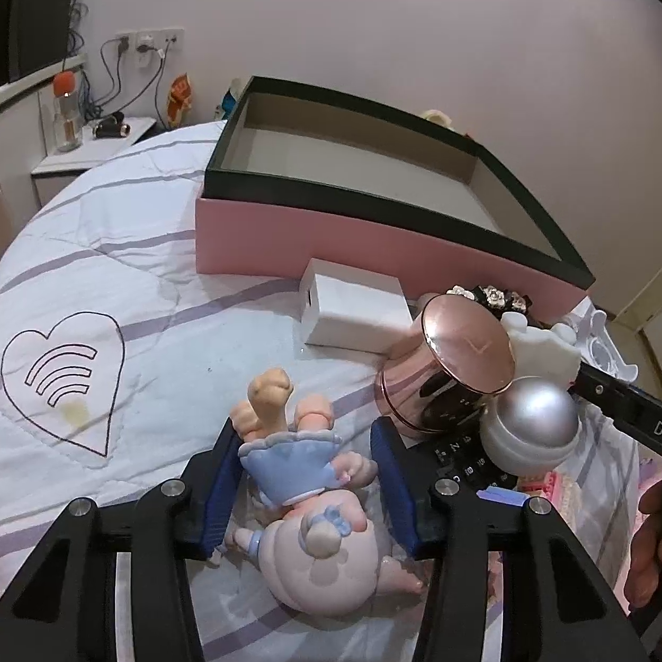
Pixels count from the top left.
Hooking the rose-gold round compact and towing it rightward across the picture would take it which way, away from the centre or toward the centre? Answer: away from the centre
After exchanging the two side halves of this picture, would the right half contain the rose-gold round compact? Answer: no
